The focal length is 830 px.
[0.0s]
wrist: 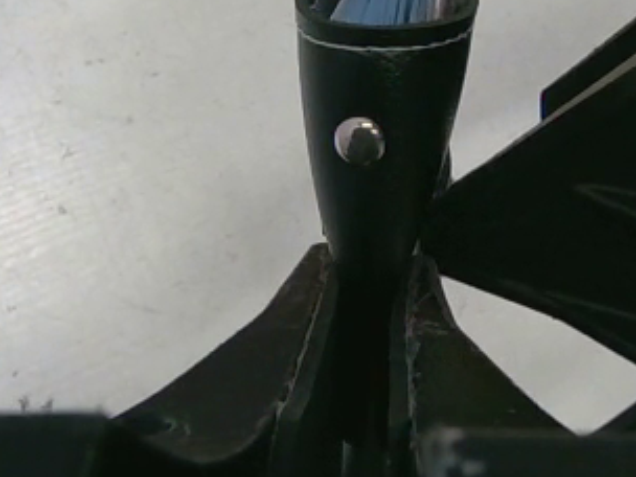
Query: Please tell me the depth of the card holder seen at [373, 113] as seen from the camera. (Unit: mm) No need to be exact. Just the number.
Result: 107
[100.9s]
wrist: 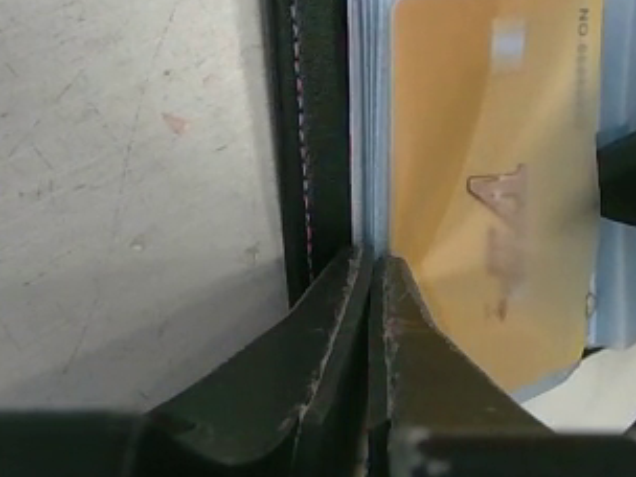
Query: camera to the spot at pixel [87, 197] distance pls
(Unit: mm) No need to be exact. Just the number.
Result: 126
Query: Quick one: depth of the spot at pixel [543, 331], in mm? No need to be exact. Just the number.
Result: 175
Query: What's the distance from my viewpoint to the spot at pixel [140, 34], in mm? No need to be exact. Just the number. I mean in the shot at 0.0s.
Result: 308
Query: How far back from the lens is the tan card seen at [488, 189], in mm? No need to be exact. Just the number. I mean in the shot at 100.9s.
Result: 159
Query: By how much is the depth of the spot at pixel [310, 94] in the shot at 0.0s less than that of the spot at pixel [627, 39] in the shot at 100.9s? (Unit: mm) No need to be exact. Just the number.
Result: 64
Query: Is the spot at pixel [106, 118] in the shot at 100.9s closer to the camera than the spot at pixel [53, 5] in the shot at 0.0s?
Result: Yep
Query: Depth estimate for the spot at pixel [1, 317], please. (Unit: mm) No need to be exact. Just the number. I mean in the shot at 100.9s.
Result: 122
